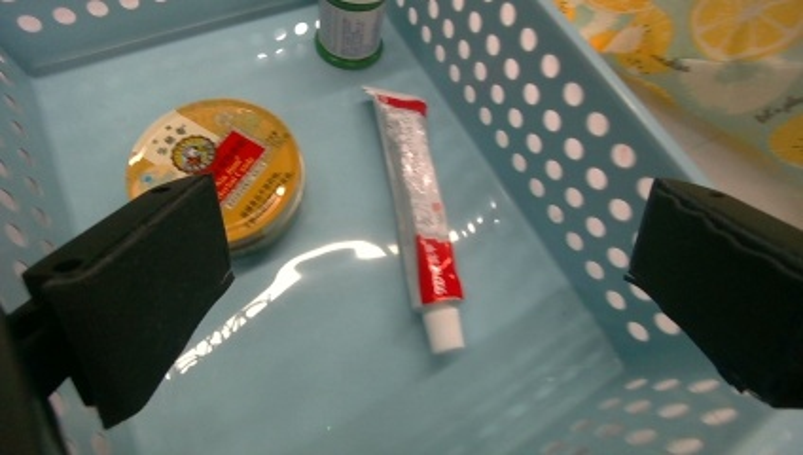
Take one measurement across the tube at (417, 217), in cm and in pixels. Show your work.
Real size ≈ 2.2 cm
Endpoints: (396, 222), (444, 211)
Size in the image = √((444 - 396)² + (222 - 211)²) = 49 px
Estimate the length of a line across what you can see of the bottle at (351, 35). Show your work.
Real size ≈ 3.6 cm
Endpoints: (315, 35), (379, 35)
Size in the image = 379 - 315 = 64 px
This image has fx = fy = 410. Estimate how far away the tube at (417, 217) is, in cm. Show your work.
Distance from the camera = focal length × real size / size in the image = 410 × 2.2 / 49 = 18.4 cm
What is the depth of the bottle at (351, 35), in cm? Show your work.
Distance from the camera = focal length × real size / size in the image = 410 × 3.6 / 64 = 23.1 cm
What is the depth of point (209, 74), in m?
0.219
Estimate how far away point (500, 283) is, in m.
0.192
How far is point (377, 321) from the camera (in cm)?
17.8
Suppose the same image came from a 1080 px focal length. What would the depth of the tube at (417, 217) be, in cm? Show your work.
Distance from the camera = focal length × real size / size in the image = 1080 × 2.2 / 49 = 48.5 cm
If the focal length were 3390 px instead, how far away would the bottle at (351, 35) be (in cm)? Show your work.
Distance from the camera = focal length × real size / size in the image = 3390 × 3.6 / 64 = 190.7 cm
